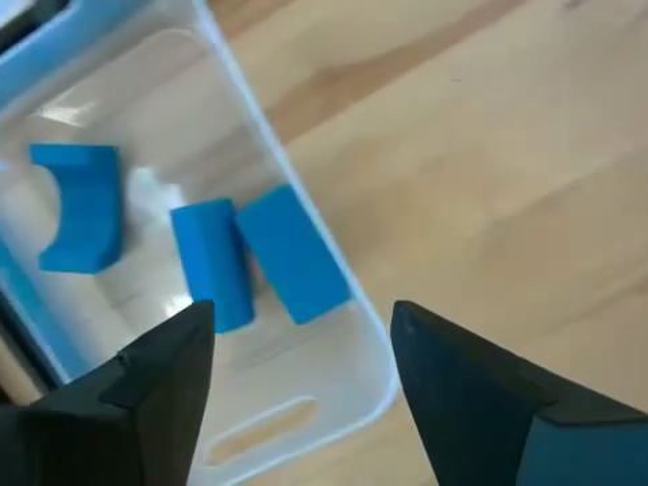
Input: Would a ruler show the blue block @ (301, 270) as wider than 2 centimetres?
Output: yes
Input: What's the camera's distance to the blue block @ (301, 270)? Roughly is fine. Don't use digits.
Output: twenty centimetres
Input: What is the length of the blue block @ (301, 270) at its widest or tallest, whichever is longer? Roughly is fine. Don't use digits.
Output: six centimetres
